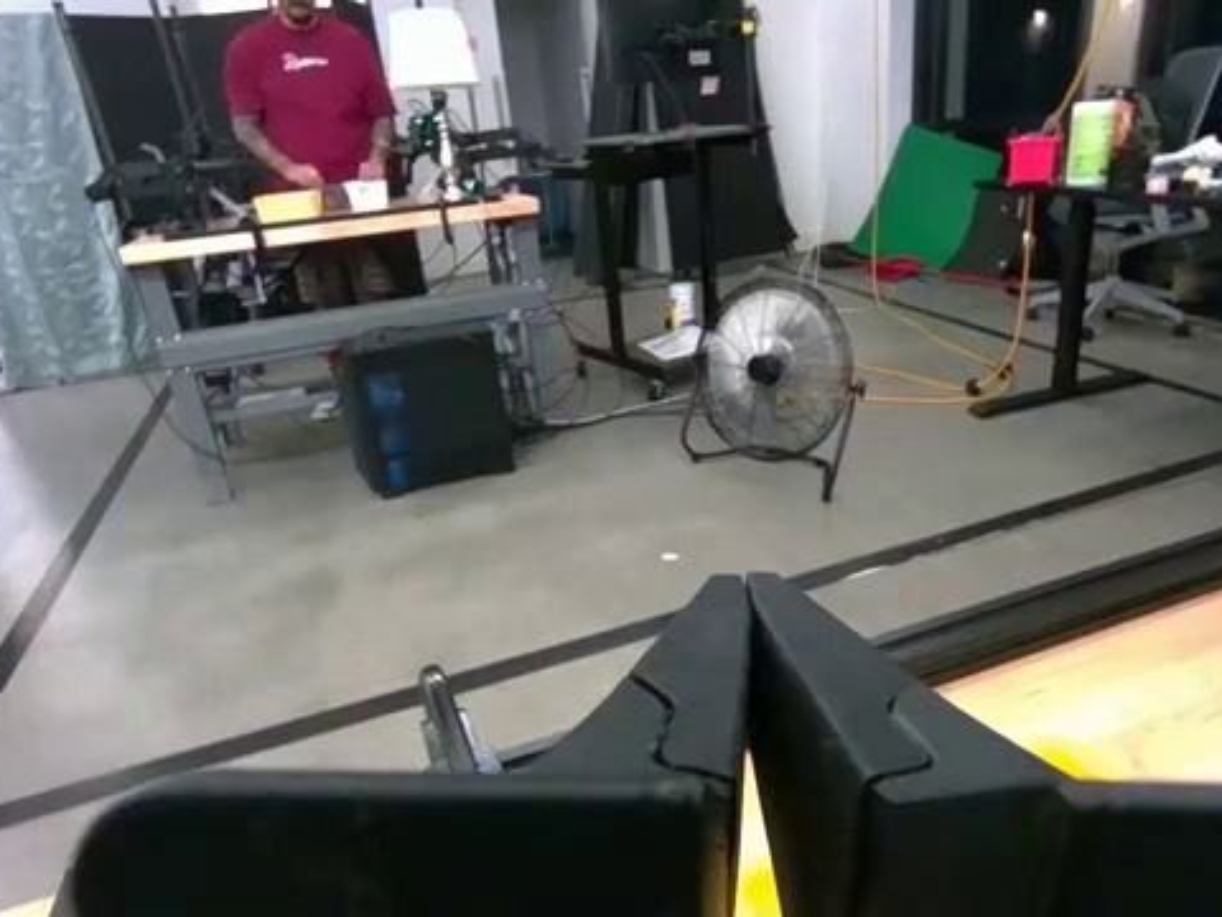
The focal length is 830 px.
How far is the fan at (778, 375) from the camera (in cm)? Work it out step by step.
Physical size ≈ 50.6 cm
Edge pixels: (755, 456), (805, 284)
Size in pixels = √((805 - 755)² + (456 - 284)²) = 179 px
Depth = focal length · physical size / size in pixels = 830 · 50.6 / 179 = 234.6 cm
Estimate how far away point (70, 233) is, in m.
3.608
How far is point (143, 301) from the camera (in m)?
2.321
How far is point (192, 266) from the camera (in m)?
2.412
